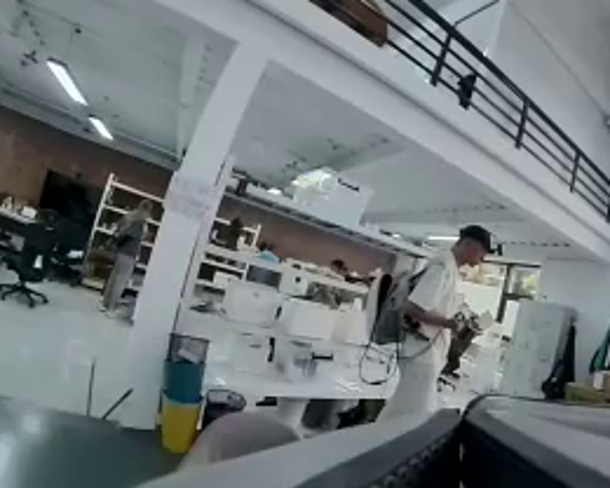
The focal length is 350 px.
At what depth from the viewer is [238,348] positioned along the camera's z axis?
286.7 centimetres

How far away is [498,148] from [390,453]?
3.401 metres

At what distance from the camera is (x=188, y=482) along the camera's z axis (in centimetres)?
7.6

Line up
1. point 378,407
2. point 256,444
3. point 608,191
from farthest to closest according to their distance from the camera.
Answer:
point 608,191 → point 378,407 → point 256,444

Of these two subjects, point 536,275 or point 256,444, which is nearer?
point 256,444

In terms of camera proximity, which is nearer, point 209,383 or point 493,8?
point 209,383

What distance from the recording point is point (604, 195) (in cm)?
393.2

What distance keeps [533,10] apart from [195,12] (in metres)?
3.779

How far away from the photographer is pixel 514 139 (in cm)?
325.3

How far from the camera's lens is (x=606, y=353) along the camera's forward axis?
328.3 cm

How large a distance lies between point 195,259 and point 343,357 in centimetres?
135.5

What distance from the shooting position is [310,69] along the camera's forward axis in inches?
91.53

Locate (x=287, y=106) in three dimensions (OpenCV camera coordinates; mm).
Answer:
(-211, -1261, 3342)

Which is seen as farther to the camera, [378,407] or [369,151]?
[369,151]

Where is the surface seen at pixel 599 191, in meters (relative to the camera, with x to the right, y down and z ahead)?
(4.183, -0.824, 3.894)

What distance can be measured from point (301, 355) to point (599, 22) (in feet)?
18.684

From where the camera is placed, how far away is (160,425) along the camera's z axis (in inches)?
84.96

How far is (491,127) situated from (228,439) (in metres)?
3.126

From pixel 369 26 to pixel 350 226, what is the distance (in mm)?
1691

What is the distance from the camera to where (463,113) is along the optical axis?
2.692m

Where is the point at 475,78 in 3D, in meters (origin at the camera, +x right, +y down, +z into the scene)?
(1.563, -1.694, 3.043)

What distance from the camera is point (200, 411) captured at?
6.594 feet

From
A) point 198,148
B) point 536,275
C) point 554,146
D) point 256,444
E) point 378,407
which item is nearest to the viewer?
point 256,444
